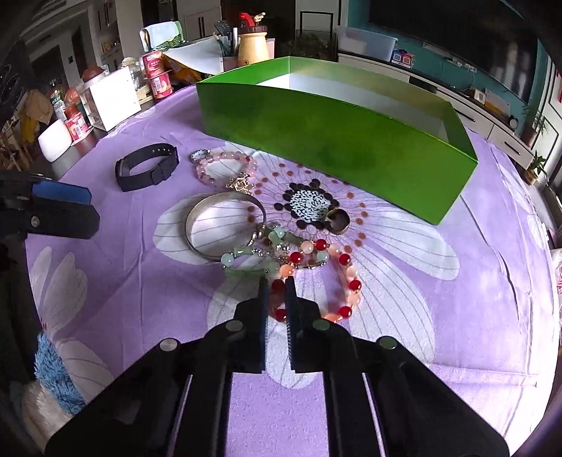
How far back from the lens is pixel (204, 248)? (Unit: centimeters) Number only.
14.9

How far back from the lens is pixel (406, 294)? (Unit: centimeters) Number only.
12.3

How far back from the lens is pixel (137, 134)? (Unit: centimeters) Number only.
27.1

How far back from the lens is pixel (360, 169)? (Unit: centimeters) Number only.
16.6

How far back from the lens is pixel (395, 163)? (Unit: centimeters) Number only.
14.2

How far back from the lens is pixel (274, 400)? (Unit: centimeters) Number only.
8.9

